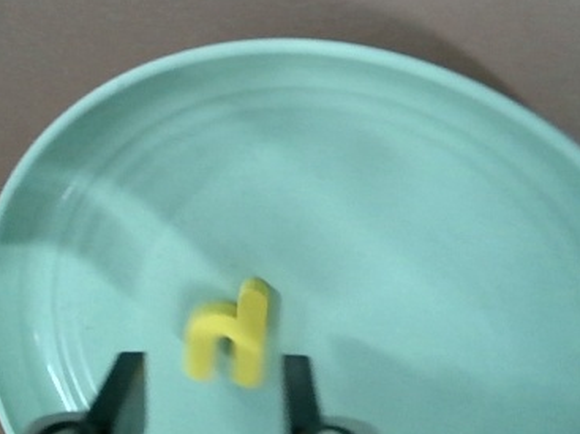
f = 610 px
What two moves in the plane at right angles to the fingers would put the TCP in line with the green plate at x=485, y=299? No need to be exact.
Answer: right: 7 cm and up: 3 cm
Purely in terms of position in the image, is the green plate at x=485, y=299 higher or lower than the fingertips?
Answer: higher
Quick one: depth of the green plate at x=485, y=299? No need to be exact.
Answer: 16 cm
